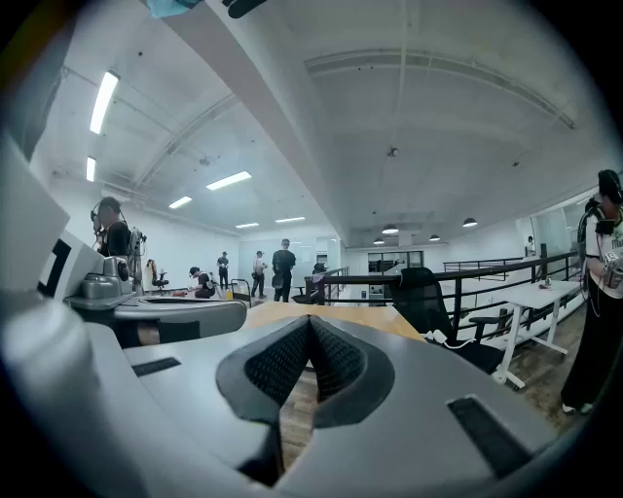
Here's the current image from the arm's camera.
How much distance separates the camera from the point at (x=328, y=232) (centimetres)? 607.3 centimetres.
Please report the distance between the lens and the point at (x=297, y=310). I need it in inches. 46.7 inches.
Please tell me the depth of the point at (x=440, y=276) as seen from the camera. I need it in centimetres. 111.3 centimetres.
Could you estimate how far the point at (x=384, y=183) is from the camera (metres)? 3.503 metres.
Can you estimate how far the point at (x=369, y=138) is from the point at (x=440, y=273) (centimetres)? 257.6 centimetres.
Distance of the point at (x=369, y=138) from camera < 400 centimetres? Yes.
